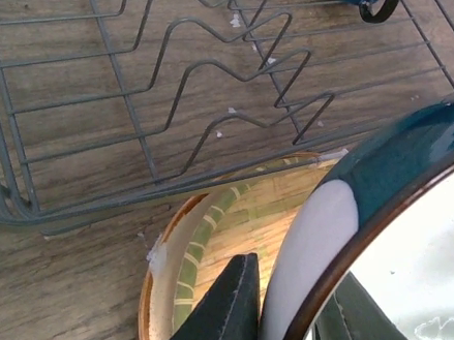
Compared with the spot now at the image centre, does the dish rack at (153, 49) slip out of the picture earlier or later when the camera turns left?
later

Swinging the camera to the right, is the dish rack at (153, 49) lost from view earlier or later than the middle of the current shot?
earlier

